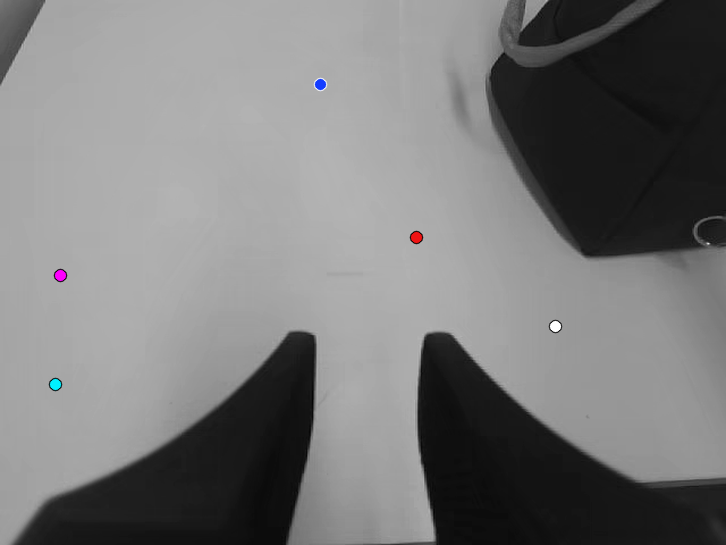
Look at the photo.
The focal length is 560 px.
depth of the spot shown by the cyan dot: 13.8 inches
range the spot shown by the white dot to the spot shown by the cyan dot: 12.7 inches
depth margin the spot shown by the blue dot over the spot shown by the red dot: 4.5 inches
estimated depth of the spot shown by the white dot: 14.7 inches
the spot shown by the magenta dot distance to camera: 15.7 inches
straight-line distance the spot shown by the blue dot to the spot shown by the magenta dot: 11.2 inches
